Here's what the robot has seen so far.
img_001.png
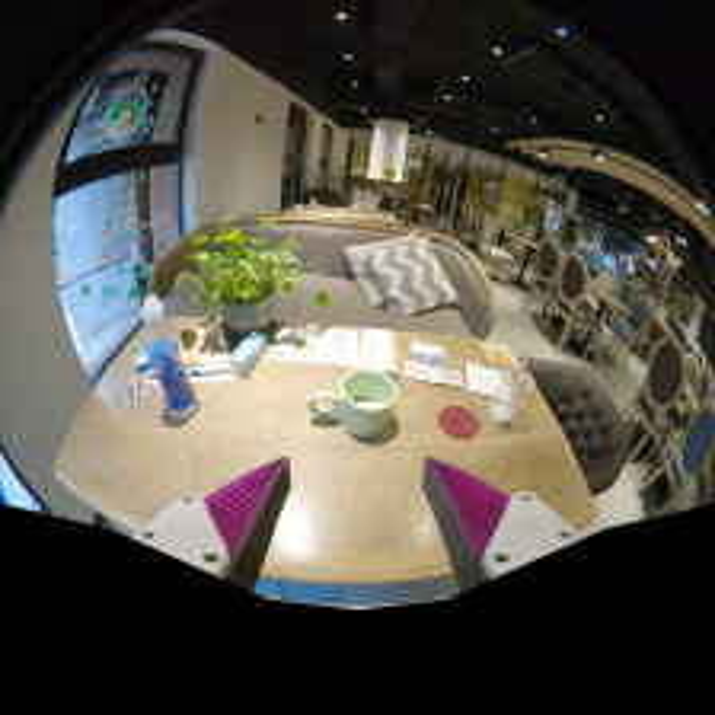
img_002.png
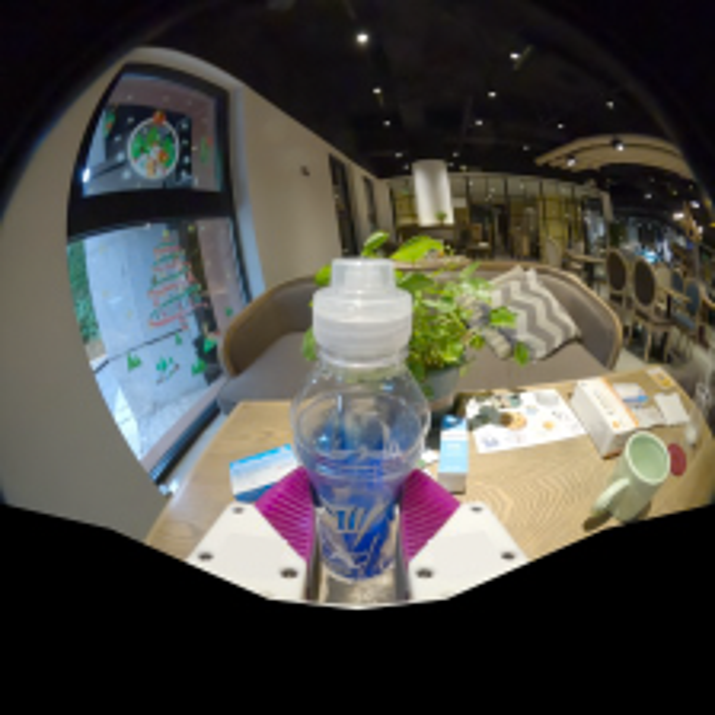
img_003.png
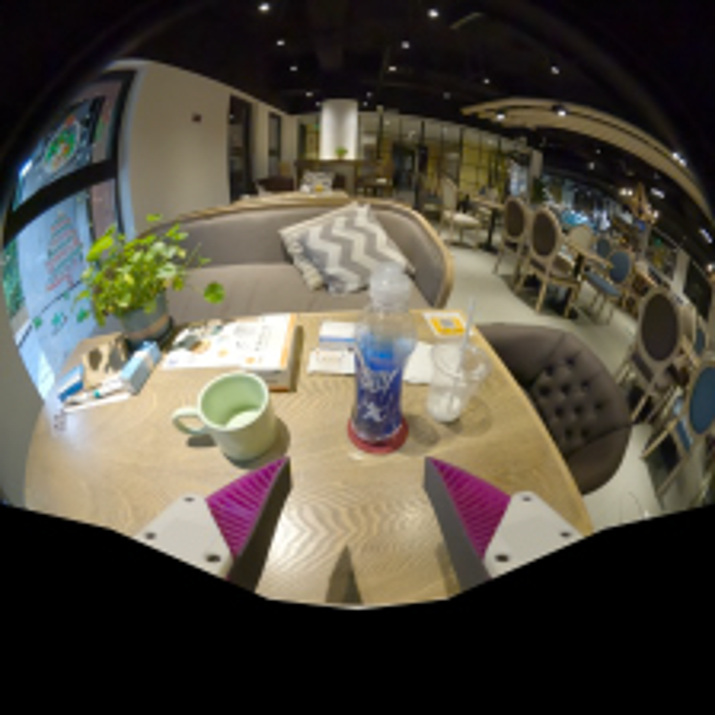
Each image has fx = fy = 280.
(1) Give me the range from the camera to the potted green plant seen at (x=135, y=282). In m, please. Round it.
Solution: 0.41
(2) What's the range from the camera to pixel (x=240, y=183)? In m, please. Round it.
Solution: 3.29
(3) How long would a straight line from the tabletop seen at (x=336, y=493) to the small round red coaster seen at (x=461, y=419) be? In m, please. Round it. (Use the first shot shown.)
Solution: 0.30
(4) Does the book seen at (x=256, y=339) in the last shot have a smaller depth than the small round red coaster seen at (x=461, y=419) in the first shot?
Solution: yes
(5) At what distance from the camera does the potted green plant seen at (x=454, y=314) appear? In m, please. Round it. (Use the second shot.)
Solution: 0.35
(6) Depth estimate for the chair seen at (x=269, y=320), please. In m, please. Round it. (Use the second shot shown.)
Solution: 1.44
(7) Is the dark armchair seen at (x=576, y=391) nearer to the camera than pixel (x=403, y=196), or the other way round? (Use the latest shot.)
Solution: dark armchair seen at (x=576, y=391)
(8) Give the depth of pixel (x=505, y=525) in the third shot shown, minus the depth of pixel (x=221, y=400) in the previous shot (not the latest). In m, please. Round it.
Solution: -0.95
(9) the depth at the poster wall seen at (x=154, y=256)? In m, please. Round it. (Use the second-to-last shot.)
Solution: 0.90
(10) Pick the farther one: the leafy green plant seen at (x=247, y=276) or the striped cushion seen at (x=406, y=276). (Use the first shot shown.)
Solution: striped cushion
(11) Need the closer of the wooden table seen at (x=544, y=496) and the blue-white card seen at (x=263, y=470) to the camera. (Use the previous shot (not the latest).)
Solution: wooden table
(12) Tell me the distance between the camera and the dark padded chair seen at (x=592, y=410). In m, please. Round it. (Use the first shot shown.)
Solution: 0.74
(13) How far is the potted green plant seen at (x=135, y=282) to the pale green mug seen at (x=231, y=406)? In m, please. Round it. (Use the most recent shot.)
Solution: 0.34
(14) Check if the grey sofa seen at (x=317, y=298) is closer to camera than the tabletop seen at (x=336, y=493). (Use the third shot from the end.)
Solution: no
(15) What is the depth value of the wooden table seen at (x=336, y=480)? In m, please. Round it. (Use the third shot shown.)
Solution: 0.34
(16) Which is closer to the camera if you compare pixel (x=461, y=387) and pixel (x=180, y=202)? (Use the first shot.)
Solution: pixel (x=461, y=387)
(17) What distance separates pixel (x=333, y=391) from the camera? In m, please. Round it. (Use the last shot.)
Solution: 0.46
